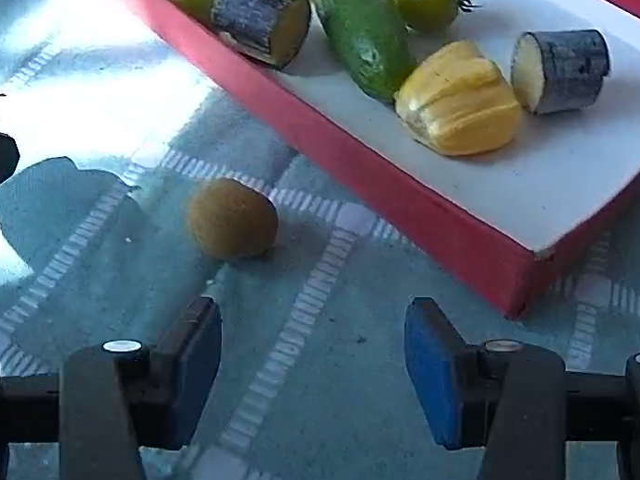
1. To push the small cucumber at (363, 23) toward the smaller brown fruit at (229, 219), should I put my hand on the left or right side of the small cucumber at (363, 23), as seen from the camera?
right
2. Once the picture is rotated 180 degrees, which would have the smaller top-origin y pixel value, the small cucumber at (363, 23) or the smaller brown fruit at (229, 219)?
the smaller brown fruit
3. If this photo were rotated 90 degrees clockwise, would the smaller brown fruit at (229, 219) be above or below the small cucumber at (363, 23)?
above
